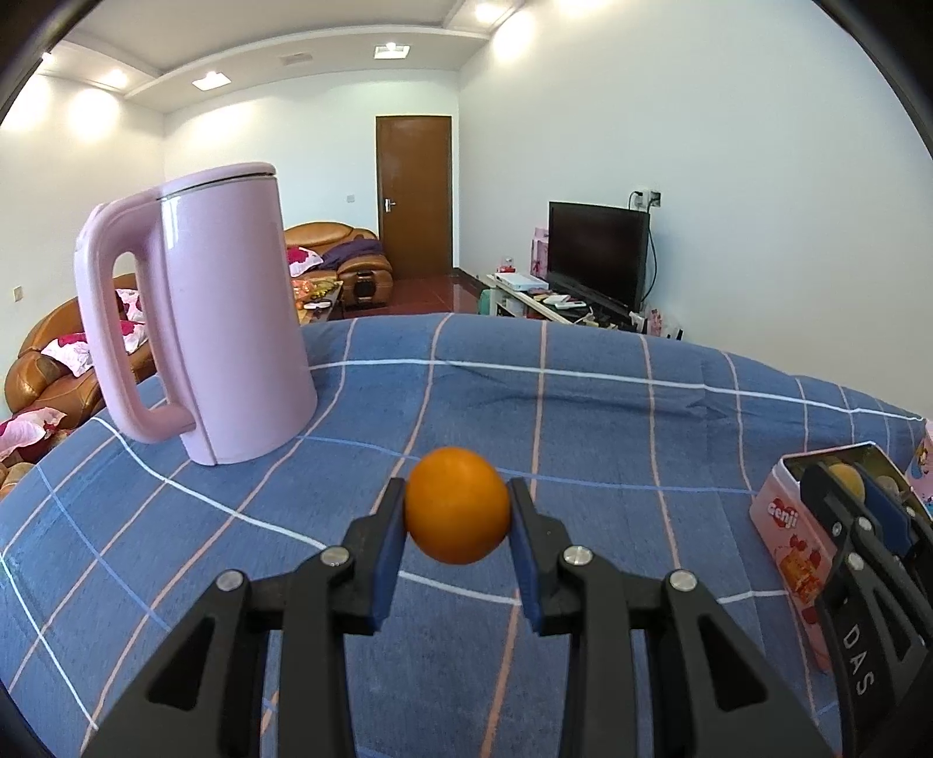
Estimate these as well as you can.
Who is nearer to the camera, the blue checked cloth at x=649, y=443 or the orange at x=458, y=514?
the orange

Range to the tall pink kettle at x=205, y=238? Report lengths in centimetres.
approximately 16.6 centimetres

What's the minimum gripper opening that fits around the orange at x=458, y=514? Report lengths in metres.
approximately 0.032 metres

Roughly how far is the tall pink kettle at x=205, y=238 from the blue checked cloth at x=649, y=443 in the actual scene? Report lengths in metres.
approximately 0.341 metres

